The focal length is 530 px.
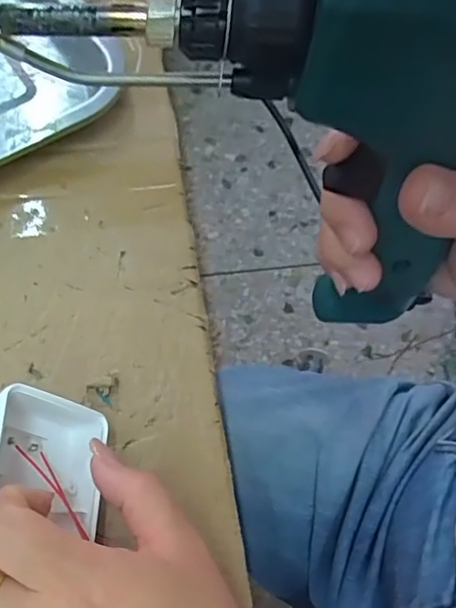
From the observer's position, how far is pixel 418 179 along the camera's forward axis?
0.207 m

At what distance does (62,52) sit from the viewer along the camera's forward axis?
367mm

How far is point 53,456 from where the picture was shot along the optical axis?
0.736 ft

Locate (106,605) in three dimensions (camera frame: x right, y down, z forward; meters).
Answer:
(-0.037, 0.095, 0.147)

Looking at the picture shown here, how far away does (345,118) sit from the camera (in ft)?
0.660

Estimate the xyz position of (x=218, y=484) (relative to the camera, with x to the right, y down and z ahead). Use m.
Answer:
(-0.004, 0.087, 0.243)

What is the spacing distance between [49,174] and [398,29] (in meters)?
0.209

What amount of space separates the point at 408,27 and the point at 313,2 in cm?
2.5

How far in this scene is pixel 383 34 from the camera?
0.574ft

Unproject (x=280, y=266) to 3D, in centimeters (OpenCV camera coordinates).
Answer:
(10.5, -6.0, 132.9)

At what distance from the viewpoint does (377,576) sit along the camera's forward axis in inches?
13.98

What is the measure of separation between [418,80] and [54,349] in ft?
0.591

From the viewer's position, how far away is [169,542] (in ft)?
0.589

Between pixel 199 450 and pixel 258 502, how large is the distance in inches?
7.30

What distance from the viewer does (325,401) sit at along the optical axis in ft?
1.456

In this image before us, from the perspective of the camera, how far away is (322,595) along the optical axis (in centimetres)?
39.3

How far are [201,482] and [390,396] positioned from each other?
0.860 feet
